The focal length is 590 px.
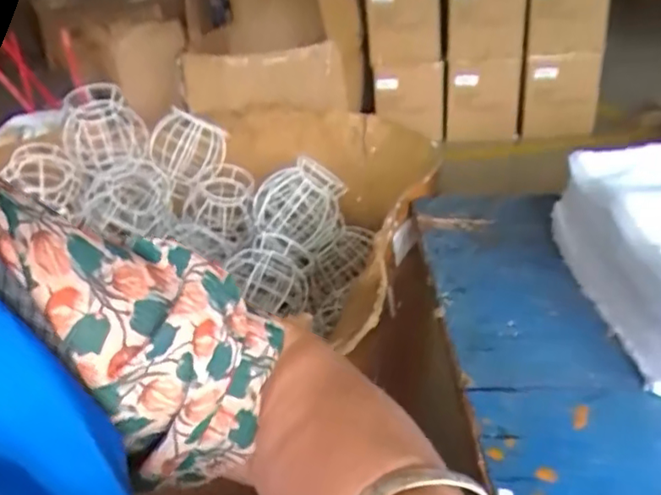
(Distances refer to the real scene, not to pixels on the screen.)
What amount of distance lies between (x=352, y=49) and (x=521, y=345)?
2543 mm

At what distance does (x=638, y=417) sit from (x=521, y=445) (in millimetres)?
92

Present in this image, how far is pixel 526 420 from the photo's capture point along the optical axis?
0.41 metres

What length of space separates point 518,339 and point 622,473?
0.14 m

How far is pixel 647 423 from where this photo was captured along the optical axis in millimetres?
402

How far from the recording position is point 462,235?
0.65 meters

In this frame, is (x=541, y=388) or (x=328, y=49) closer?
(x=541, y=388)

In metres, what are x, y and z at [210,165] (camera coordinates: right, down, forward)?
(-0.230, -0.156, 1.130)

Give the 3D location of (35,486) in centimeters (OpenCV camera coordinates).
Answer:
(-9.6, 7.8, 19.3)

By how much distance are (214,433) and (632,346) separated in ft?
1.14

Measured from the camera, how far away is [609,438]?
1.277 feet

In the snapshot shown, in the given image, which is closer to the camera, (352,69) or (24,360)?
(24,360)

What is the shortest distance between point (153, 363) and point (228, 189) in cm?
88.9

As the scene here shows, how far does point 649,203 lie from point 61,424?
1.536 ft

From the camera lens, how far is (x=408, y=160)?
980 millimetres

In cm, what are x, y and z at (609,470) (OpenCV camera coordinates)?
(17.3, 13.8, 36.6)

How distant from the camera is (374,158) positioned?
1085 millimetres

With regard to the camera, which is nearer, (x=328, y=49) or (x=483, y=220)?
(x=483, y=220)

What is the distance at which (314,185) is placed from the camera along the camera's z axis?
1.00m

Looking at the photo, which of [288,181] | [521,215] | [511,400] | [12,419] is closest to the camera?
[12,419]

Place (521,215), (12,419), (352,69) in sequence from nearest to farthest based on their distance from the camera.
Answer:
(12,419)
(521,215)
(352,69)

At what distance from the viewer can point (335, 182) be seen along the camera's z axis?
992 mm

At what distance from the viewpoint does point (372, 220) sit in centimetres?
119.2
